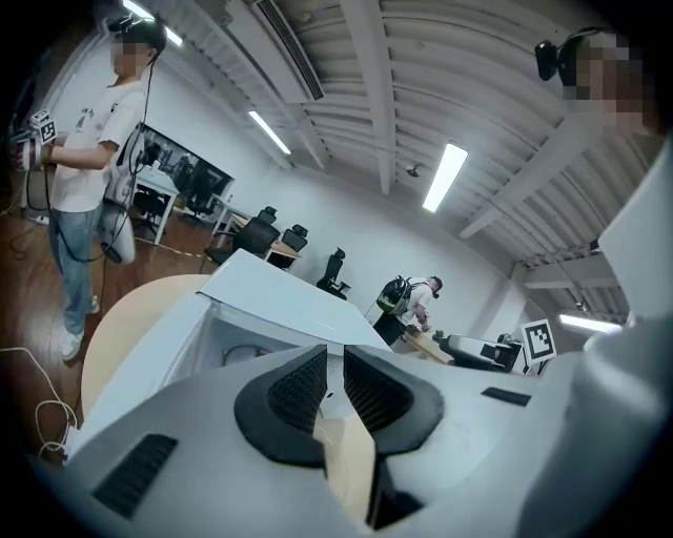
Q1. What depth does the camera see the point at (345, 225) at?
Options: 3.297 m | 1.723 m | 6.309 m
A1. 3.297 m

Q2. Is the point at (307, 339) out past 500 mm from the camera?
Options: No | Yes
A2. No

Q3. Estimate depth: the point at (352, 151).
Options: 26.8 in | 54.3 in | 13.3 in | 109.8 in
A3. 109.8 in

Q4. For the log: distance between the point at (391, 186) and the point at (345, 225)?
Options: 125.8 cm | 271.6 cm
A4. 125.8 cm

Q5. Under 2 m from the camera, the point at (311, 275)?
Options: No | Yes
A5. No

